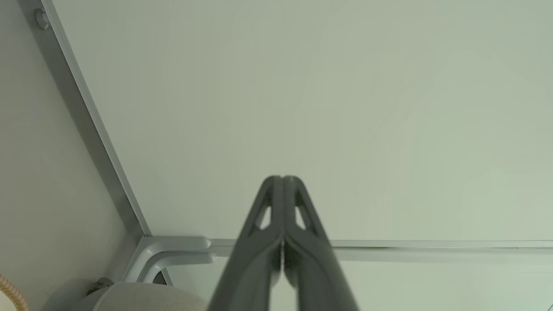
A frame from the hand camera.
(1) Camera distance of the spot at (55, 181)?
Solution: 69.4 centimetres
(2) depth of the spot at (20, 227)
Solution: 58.7 centimetres
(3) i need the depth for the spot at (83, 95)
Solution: 69.3 centimetres
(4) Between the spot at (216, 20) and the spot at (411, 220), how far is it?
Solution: 61.6 centimetres
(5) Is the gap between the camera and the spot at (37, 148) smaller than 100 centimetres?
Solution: yes
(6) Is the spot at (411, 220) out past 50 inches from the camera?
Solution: no
